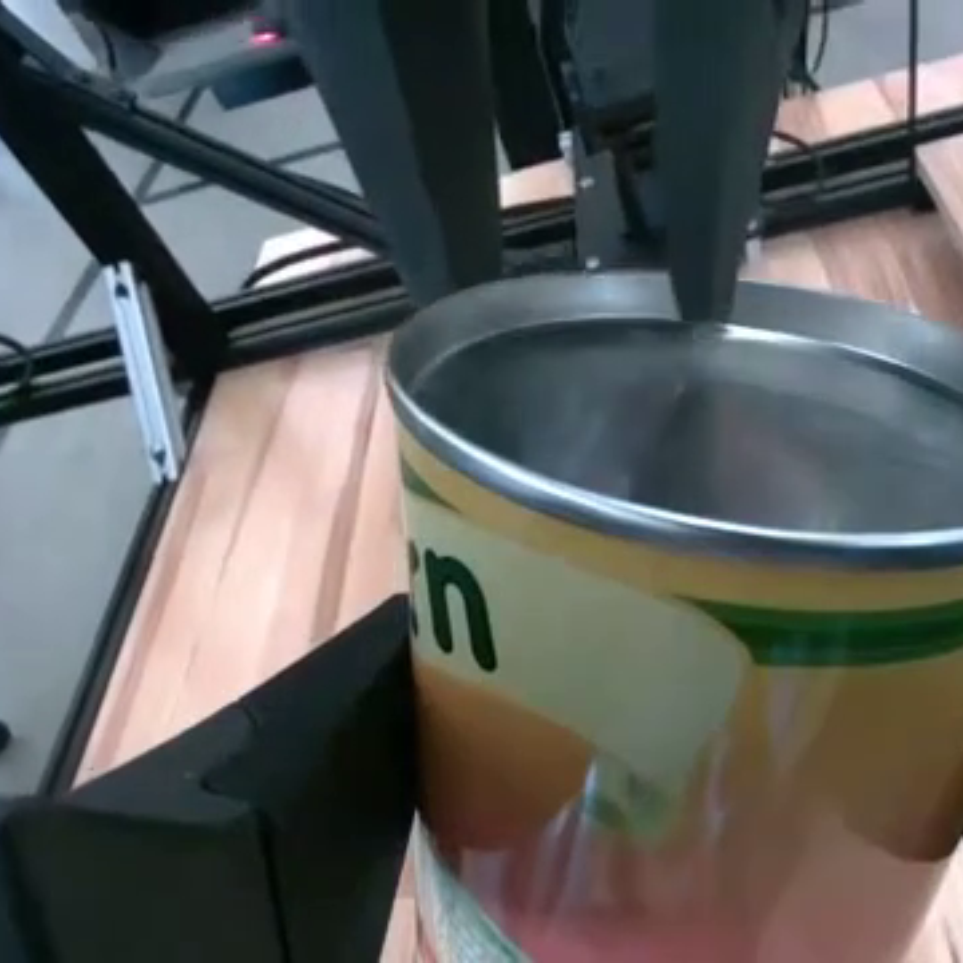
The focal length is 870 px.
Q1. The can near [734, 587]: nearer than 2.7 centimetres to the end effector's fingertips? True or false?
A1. false

